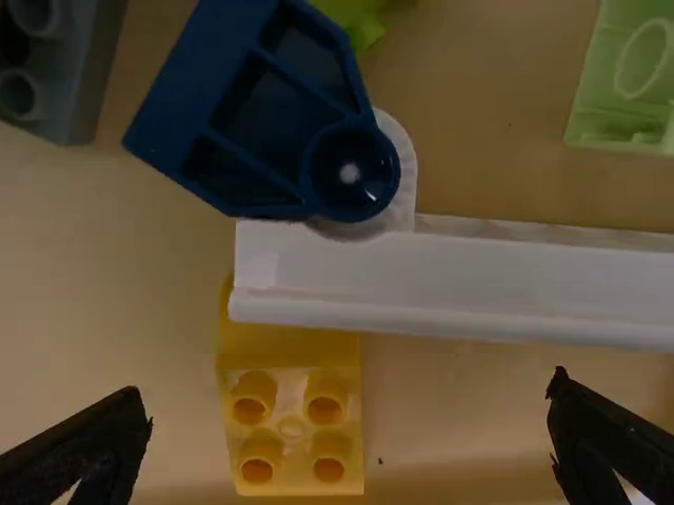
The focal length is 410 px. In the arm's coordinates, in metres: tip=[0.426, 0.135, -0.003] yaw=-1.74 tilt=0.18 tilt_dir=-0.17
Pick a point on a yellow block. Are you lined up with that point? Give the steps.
Yellow block: at (293, 426)
Going straight down, the gripper lands at: (348, 405)
Error right in the image: about -0.012 m
Error up in the image: about -0.005 m
Image right, in the arm's axes = (cos(yaw), sin(yaw)) = (cos(-1.74), sin(-1.74)) = (-0.168, -0.986)
Image up, in the arm's axes = (-sin(yaw), cos(yaw)) = (0.986, -0.168)
Move = error right * image right + error up * image up = -0.012 * (-0.168, -0.986) + (-0.005) * (0.986, -0.168) = (-0.003, 0.013) m
Goal = tip + move = (0.426, 0.135) + (-0.003, 0.013) = (0.423, 0.148) m
Length of the move = sqrt((-0.003)^2 + 0.013^2) = 0.013 m
Lined up (within 0.02 m)? 0.013 < 0.02, so yes
